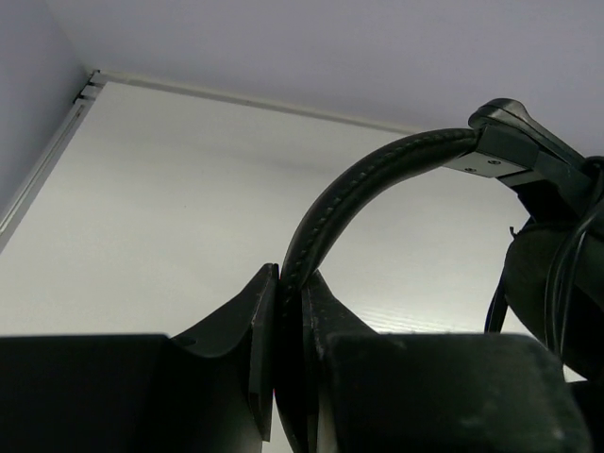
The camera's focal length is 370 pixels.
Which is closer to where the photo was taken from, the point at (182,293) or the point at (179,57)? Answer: point at (182,293)
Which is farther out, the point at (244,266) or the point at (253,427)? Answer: point at (244,266)
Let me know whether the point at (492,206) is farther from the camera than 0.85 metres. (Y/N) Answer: N
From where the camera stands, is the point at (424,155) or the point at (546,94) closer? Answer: point at (424,155)
